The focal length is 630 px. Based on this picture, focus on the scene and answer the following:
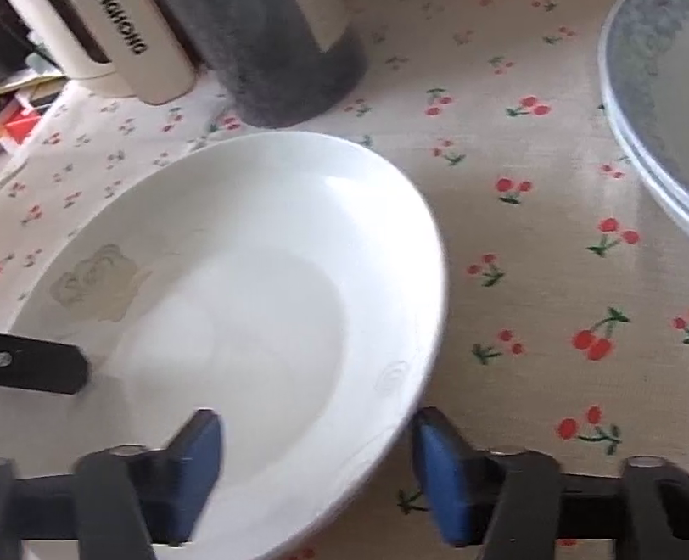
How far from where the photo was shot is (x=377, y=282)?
19.6 cm

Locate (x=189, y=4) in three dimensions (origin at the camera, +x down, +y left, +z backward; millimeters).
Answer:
(-115, 64, -243)

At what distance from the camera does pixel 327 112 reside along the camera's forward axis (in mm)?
282

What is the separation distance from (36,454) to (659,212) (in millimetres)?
225

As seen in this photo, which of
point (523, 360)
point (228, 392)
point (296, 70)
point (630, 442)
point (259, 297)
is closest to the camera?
point (630, 442)

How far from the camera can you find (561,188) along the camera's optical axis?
206 millimetres

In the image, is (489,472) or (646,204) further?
(646,204)

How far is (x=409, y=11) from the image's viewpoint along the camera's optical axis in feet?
1.010

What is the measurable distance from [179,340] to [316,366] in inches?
2.30

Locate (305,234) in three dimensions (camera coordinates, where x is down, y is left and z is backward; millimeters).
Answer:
(-16, 14, -225)

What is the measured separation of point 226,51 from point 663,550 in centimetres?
25.2

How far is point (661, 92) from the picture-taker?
0.193 meters

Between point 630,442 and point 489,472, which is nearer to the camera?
point 489,472

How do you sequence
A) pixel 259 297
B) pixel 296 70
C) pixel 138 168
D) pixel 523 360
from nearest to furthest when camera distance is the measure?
pixel 523 360 → pixel 259 297 → pixel 296 70 → pixel 138 168

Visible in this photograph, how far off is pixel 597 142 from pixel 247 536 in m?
0.174

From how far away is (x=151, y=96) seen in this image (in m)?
0.285

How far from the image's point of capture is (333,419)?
179mm

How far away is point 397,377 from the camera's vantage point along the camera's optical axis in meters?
0.166

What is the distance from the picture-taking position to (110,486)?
0.080m

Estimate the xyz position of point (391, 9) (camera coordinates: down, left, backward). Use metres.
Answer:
(-0.143, -0.026, -0.315)

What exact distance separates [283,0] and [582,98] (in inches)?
4.97

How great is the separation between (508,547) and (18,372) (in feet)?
0.563

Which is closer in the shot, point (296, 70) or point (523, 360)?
point (523, 360)
